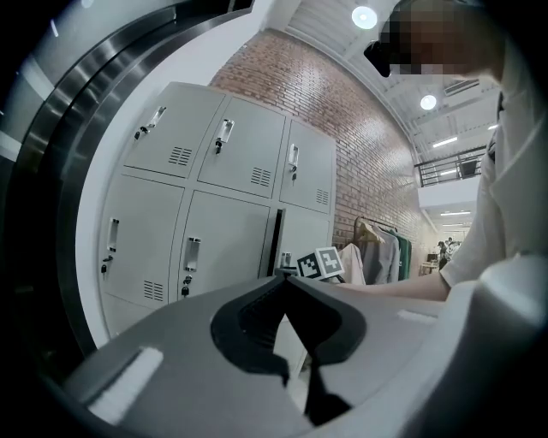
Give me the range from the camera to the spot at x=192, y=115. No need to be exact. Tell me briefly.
About 36cm from the camera.
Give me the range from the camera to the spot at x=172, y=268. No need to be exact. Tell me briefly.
About 31cm from the camera.
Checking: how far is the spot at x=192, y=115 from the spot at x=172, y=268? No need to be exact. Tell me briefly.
Estimated: 54cm.
